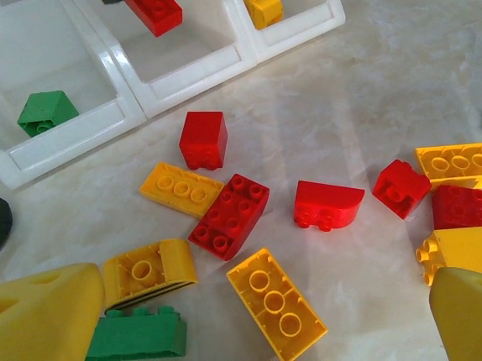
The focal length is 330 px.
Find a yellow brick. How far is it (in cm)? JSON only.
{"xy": [275, 302], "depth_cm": 20.4}
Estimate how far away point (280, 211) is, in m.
0.26
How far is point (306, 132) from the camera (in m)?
0.31
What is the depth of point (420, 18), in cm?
40.8
